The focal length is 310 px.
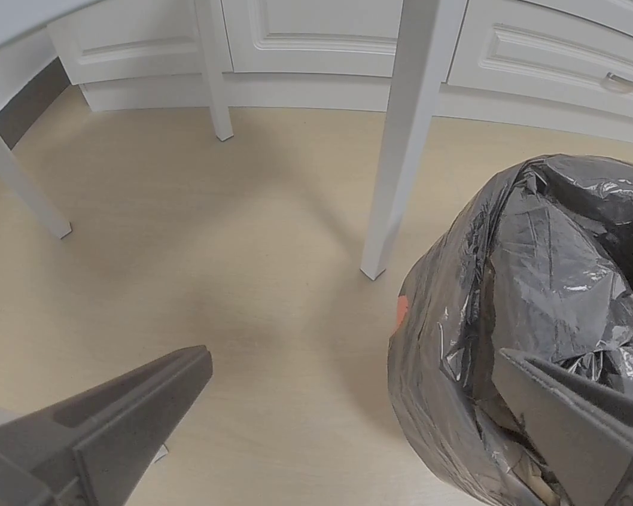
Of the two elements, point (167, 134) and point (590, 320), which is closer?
point (590, 320)

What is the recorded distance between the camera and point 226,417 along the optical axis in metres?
0.318

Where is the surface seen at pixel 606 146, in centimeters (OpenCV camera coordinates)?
(69.0, -22.9, 52.0)

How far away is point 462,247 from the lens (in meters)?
0.148

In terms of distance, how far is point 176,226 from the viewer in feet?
1.455

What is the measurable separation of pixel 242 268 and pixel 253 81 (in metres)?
0.367

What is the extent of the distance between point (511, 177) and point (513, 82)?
1.599ft

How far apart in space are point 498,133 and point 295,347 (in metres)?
0.559

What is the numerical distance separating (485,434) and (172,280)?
391 mm

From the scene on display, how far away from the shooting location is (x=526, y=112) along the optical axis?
1.707 feet

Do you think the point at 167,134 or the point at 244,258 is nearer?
the point at 244,258

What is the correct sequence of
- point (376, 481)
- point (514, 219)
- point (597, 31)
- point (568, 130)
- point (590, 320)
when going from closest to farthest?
1. point (590, 320)
2. point (514, 219)
3. point (376, 481)
4. point (597, 31)
5. point (568, 130)

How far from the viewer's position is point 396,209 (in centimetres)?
26.8

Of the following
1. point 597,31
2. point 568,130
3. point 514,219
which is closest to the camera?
point 514,219

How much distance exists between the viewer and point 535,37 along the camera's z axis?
374mm

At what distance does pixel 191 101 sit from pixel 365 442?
0.665 m

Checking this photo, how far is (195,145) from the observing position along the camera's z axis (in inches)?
21.03

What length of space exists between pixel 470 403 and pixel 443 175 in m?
0.438

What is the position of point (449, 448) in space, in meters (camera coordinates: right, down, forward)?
(0.064, 0.102, 0.138)

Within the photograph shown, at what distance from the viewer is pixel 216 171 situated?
49.8 centimetres

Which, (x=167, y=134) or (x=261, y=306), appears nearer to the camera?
(x=261, y=306)

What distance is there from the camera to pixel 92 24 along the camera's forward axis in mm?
416

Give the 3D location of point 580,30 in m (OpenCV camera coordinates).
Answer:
(0.462, -0.377, 0.336)
